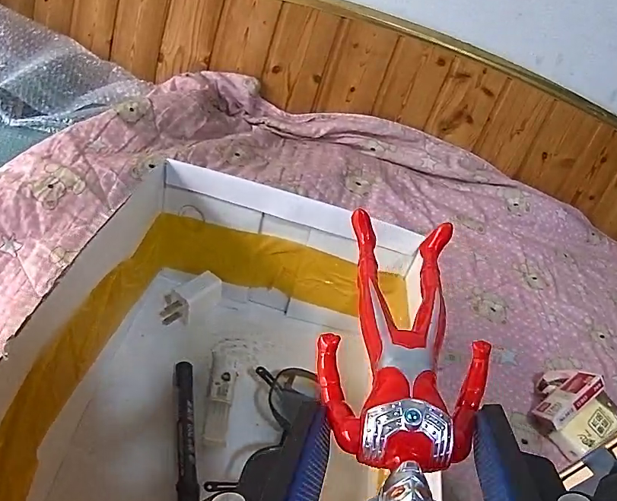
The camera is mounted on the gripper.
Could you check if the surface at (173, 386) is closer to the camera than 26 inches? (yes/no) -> yes
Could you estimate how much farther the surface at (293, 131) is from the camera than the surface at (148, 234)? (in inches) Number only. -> 13.6
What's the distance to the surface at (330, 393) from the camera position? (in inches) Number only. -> 5.0
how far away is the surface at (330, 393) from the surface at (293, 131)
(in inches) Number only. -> 25.0
